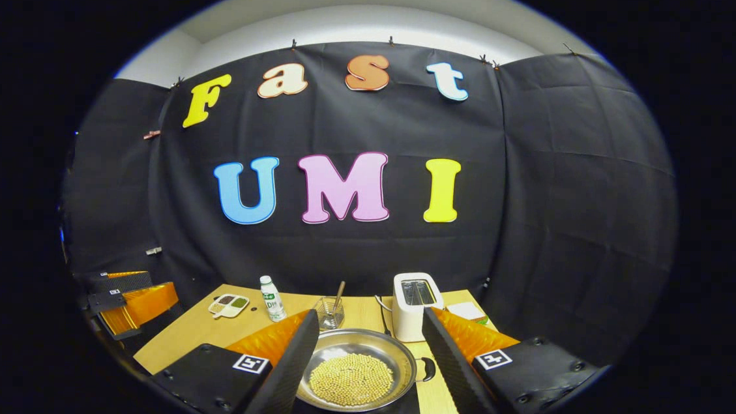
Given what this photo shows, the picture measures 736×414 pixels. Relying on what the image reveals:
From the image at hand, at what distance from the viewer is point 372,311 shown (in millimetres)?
687

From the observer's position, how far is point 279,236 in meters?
0.896

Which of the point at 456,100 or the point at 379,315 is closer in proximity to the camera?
the point at 379,315

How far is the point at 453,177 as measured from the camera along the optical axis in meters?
0.907

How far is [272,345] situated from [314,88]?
1.087 m

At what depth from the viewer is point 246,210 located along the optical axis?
0.864m

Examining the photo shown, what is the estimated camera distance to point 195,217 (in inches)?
30.44

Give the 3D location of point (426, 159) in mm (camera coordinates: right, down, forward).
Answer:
(259, -244, 894)

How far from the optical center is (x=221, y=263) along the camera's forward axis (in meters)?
0.839

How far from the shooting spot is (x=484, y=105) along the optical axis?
877 mm

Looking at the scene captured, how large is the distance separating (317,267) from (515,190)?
108.5 cm

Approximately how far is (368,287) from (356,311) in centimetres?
25.2

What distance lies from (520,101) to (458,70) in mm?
396

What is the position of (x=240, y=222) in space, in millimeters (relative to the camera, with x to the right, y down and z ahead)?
(-609, 76, 865)

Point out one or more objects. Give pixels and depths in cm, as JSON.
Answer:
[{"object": "divided dish", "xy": [229, 305], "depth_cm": 61.7}, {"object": "white toaster", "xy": [412, 306], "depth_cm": 48.1}, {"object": "steel pot", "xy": [354, 371], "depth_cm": 34.1}, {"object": "small white bottle", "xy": [270, 298], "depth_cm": 57.6}, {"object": "stick", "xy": [341, 289], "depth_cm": 64.9}]

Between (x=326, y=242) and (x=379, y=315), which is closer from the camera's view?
(x=379, y=315)

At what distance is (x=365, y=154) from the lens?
0.880 m

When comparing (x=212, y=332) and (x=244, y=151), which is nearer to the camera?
(x=212, y=332)
